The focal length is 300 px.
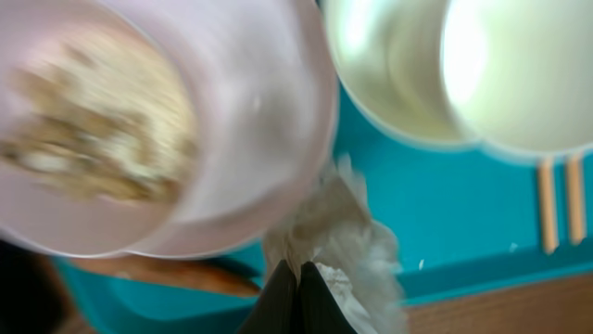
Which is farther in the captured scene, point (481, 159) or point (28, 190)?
point (481, 159)

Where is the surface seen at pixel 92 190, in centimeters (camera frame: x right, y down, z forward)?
(-10.9, 1.2, 15.7)

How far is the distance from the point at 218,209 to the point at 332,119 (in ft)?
0.30

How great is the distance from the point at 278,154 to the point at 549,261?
7.89 inches

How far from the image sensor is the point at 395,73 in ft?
0.52

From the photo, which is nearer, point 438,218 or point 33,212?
point 33,212

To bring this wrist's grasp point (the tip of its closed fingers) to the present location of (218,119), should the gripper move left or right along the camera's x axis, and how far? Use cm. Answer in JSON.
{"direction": "left", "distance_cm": 4.5}

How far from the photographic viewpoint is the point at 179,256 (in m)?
0.18

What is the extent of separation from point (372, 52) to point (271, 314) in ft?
0.47

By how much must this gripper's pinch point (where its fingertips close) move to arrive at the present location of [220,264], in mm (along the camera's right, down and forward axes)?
(-51, 31, 107)

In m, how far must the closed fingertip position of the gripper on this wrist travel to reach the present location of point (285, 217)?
0.08

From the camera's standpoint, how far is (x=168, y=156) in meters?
0.16

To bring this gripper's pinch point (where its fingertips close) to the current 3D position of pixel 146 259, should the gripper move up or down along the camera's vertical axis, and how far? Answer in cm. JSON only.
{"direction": "down", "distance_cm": 2.0}

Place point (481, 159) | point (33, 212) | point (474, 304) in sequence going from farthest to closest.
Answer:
point (474, 304) > point (481, 159) > point (33, 212)

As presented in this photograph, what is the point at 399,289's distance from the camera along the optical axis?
0.21 m

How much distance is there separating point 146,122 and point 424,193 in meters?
0.17

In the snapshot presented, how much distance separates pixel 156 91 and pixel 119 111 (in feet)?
0.07

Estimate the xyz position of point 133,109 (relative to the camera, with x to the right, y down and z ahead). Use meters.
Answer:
(-0.083, -0.029, 0.152)

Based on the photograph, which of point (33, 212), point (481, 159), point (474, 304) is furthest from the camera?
point (474, 304)

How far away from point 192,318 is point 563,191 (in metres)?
0.27

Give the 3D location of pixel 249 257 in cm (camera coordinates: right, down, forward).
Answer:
(-3.3, 6.0, 20.3)

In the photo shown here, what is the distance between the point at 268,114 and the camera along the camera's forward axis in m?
0.17

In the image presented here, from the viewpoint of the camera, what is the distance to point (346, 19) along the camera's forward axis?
0.515ft

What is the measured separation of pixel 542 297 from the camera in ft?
0.73

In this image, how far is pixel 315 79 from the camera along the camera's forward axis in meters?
0.16

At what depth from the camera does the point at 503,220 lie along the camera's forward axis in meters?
0.20

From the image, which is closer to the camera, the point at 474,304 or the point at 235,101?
the point at 235,101
